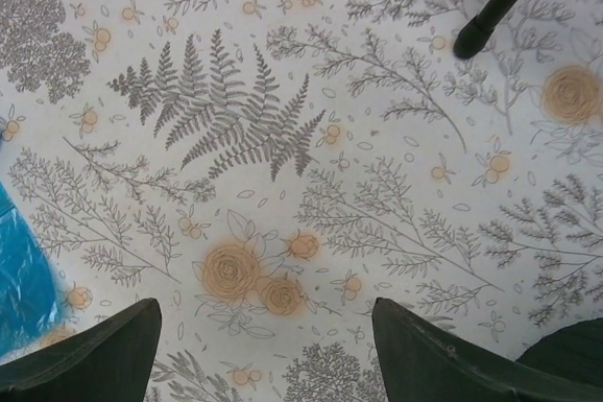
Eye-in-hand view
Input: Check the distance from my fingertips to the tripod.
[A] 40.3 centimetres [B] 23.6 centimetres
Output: [B] 23.6 centimetres
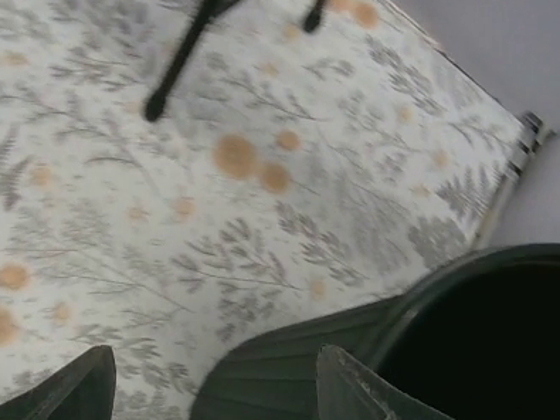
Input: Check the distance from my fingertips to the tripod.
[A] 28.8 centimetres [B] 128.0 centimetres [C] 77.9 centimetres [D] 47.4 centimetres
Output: [A] 28.8 centimetres
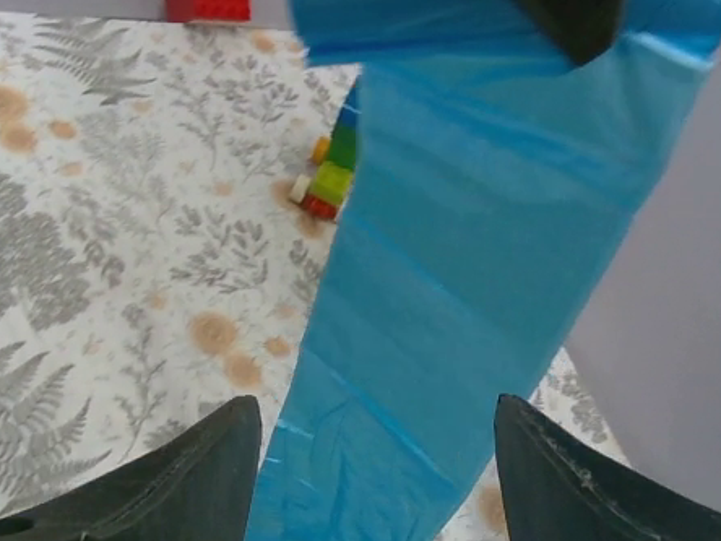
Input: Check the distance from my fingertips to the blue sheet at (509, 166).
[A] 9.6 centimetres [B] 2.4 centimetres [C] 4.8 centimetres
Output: [A] 9.6 centimetres
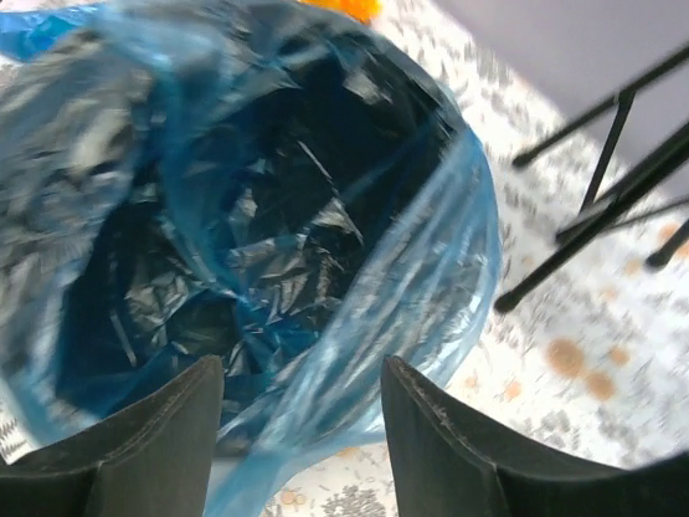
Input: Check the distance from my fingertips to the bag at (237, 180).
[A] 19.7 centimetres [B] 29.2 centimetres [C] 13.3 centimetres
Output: [A] 19.7 centimetres
